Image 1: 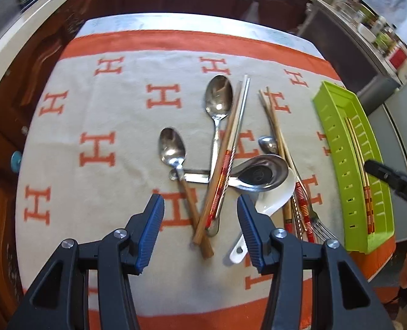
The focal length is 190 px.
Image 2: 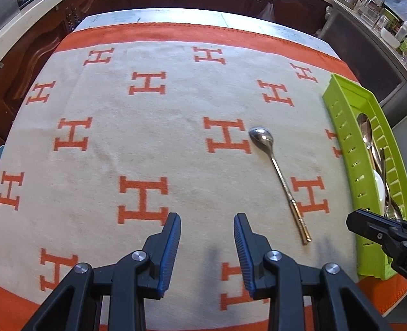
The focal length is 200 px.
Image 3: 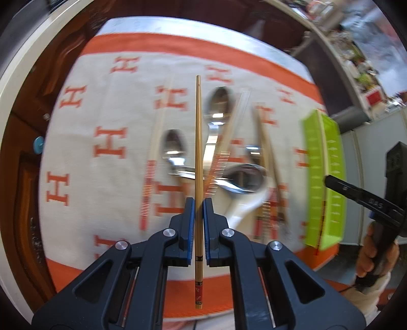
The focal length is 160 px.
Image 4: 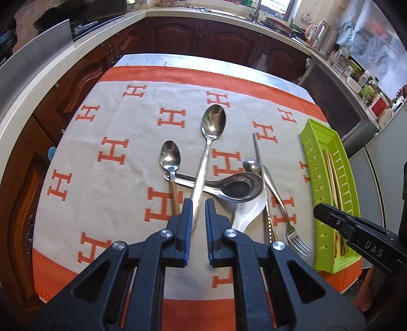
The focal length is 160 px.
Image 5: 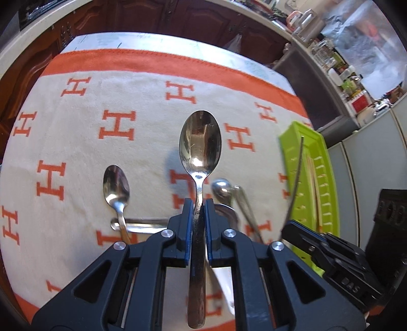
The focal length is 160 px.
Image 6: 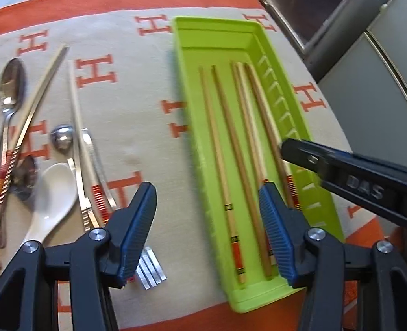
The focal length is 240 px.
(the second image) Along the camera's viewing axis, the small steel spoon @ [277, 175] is 199 millimeters out.
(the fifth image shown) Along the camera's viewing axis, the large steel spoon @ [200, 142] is 141 millimeters out.
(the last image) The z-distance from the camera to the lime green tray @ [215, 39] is 277 millimeters.
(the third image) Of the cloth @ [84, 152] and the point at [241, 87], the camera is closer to the cloth @ [84, 152].
